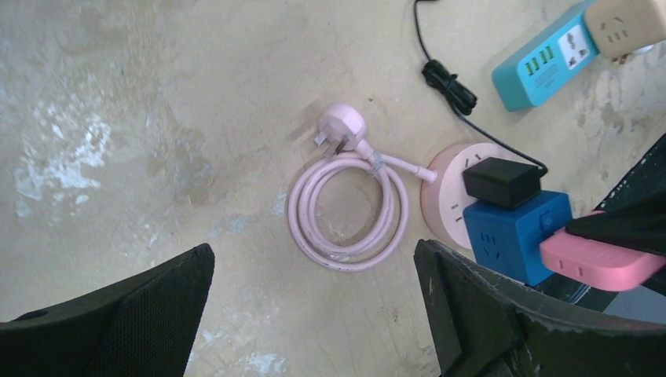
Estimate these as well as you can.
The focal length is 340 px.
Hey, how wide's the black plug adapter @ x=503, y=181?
I'd say 0.039 m.

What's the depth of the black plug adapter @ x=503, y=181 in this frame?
Estimated at 0.258 m.

